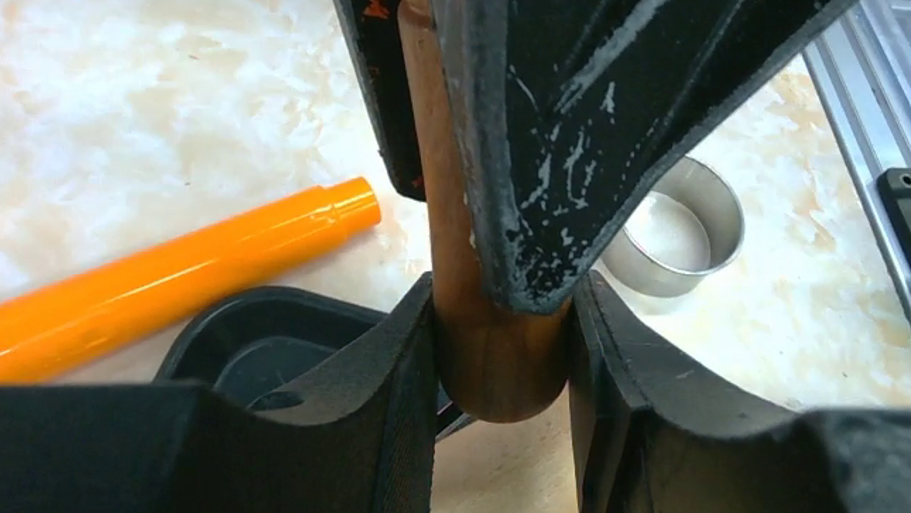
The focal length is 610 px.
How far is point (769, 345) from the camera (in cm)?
31.4
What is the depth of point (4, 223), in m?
0.28
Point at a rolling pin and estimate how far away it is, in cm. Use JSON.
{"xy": [31, 337], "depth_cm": 22.7}
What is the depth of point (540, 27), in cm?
6.5
